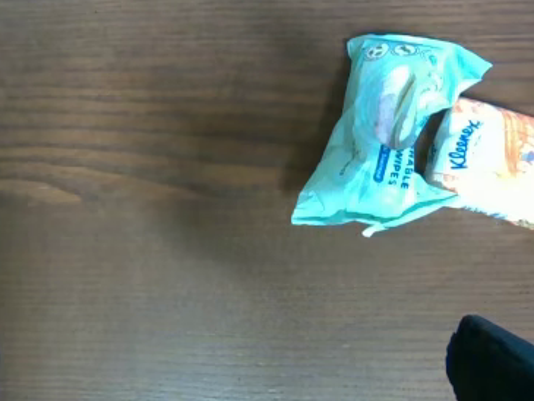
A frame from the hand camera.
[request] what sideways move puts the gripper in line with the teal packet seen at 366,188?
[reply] 7.1 cm to the right
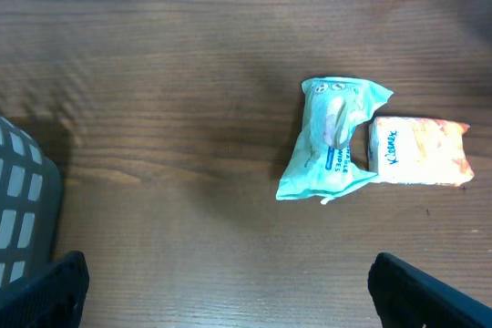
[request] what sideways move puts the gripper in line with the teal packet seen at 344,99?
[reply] 9.7 cm to the right
